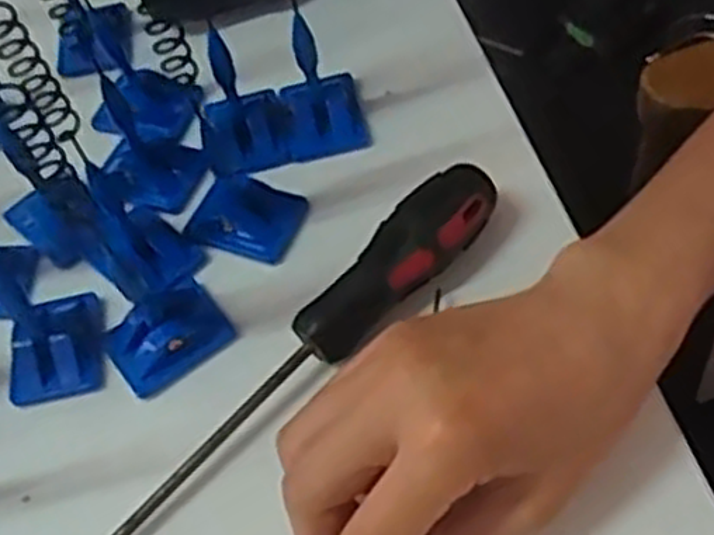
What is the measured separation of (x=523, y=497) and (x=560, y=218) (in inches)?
5.56

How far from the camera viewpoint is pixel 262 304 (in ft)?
1.260

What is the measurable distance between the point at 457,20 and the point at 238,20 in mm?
107

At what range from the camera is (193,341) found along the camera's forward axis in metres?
0.368

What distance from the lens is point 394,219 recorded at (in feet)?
1.216

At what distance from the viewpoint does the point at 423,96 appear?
1.425 ft

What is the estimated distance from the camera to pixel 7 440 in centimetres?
36.4

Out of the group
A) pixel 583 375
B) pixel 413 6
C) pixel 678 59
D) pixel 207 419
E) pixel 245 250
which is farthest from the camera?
pixel 678 59

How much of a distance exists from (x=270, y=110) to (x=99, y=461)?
16.8 centimetres

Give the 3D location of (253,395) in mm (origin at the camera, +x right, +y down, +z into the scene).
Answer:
(-37, 46, 349)

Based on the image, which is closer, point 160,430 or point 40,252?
point 160,430

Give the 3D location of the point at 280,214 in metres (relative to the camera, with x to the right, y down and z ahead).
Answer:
(-0.031, -0.022, 0.399)

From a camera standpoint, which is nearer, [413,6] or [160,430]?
[160,430]

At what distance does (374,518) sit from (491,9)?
2.418ft

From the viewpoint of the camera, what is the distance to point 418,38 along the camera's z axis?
18.02 inches

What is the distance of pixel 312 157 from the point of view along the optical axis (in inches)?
16.60

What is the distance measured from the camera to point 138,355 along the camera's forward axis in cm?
37.0

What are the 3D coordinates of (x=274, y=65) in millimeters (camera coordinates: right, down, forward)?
(-38, -95, 455)

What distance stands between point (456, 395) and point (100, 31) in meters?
0.301

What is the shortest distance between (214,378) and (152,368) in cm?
2.5

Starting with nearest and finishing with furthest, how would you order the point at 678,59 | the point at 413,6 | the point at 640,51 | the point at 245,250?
the point at 245,250
the point at 413,6
the point at 678,59
the point at 640,51

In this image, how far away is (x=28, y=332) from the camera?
1.237ft

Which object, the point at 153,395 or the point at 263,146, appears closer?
the point at 153,395
